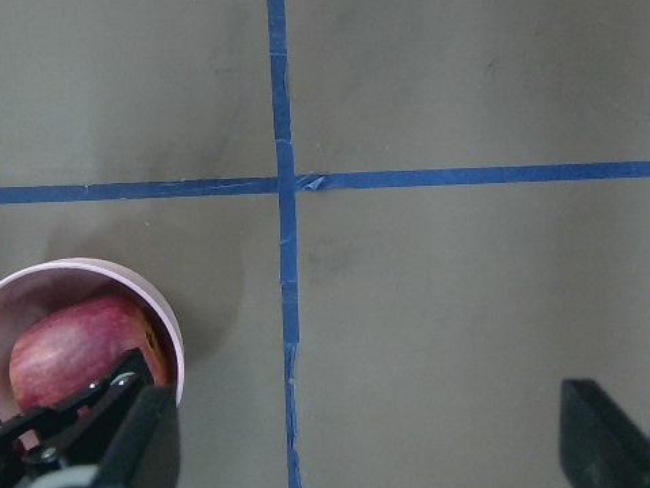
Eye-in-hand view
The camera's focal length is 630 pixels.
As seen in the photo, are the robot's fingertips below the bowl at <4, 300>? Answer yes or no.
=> Yes
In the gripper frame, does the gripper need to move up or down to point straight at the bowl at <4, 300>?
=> down
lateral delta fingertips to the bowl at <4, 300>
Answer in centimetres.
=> 18.3 left
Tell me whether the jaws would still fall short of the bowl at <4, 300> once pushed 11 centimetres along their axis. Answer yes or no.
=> Yes
